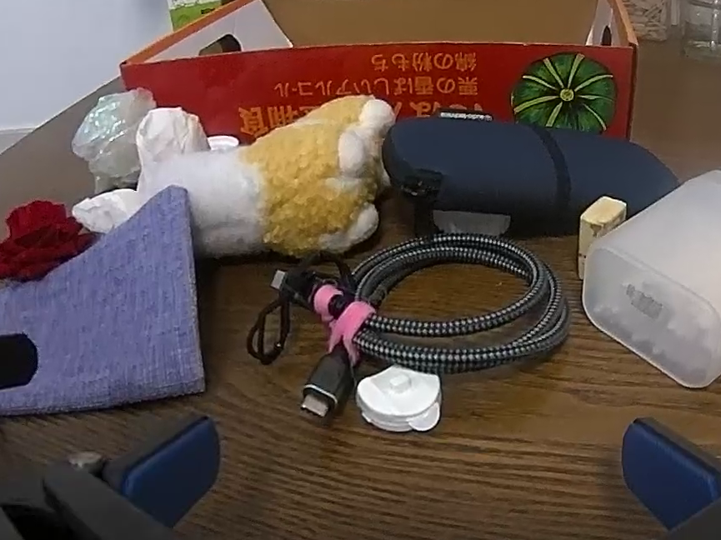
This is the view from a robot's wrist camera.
depth from camera for the navy pouch
In cm, please. Number only.

26.6

In the real world, how wide is the white cap seen at (401, 401), in cm? Number only.

2.8

Give me the range from the camera to the yellow-and-white plush toy. In cm, please. Number only.

26.0

At what distance from the camera does the red-and-orange cardboard box appear, in cm? Number only.

31.9

